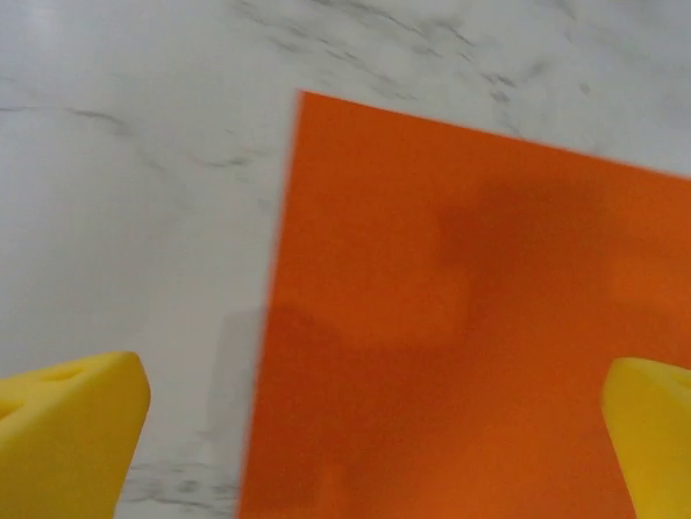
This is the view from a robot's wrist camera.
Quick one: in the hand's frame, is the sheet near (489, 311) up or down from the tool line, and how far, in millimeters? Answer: 37 down
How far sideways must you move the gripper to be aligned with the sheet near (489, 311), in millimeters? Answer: 43 right
